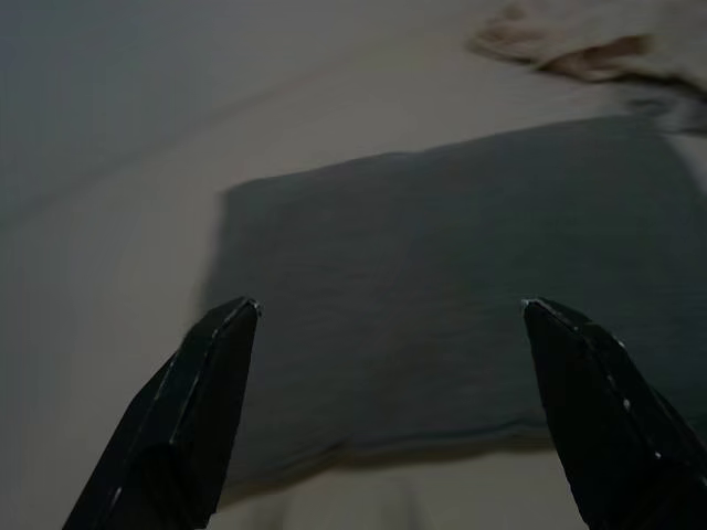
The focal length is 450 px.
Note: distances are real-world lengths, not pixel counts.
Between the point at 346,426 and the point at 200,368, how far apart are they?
0.607 ft

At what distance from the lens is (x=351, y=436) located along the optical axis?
24.5 cm

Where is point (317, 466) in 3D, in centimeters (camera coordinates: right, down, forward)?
(-2.2, 11.1, 24.8)

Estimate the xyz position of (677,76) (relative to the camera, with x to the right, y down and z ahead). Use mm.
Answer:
(394, -231, 552)

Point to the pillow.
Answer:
(442,287)

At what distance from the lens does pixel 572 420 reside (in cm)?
8.8

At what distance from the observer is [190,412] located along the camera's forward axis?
0.07m

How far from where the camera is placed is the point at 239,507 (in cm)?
25.2

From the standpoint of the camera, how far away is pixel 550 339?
0.319ft

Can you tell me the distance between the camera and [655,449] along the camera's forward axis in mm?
65

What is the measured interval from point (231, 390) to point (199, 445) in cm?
1.9

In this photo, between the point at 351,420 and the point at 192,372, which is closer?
the point at 192,372

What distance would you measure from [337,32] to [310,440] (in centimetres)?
74.8

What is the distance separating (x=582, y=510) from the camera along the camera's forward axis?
8.2cm

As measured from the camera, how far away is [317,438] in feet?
0.81

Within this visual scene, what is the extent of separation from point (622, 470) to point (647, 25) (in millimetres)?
670

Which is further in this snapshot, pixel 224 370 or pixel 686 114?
pixel 686 114
